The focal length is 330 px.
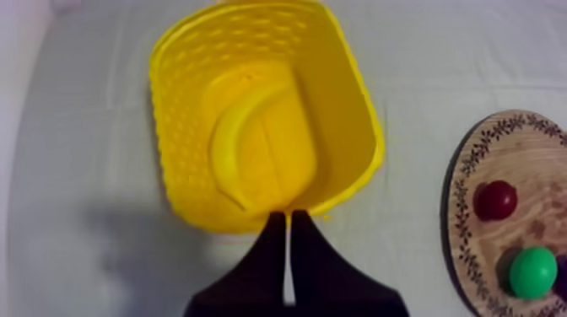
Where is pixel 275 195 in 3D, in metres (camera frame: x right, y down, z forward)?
(-0.009, 0.039, 0.375)

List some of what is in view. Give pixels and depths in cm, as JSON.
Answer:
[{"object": "yellow toy banana", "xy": [221, 147], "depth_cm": 38.3}, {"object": "yellow plastic basket", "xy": [181, 126], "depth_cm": 32.9}]

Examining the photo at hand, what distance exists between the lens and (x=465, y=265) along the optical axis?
33.9 cm

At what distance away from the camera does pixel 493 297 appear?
1.075 ft

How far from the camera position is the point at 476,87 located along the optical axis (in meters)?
0.416

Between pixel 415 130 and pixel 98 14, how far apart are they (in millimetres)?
530

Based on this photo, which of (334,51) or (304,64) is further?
(304,64)

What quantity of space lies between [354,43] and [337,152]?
0.579 ft

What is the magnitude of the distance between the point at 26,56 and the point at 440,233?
709 mm

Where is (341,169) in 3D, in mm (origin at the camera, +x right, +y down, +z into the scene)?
(60, 9, 333)

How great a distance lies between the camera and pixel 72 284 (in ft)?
1.119

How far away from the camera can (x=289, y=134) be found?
0.394 m

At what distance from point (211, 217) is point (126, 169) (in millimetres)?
189

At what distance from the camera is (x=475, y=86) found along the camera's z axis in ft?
1.364

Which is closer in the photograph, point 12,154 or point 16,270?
point 16,270

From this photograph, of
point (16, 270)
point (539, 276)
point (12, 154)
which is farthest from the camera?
point (12, 154)

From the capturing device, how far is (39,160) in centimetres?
38.5

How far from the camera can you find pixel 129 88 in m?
0.412
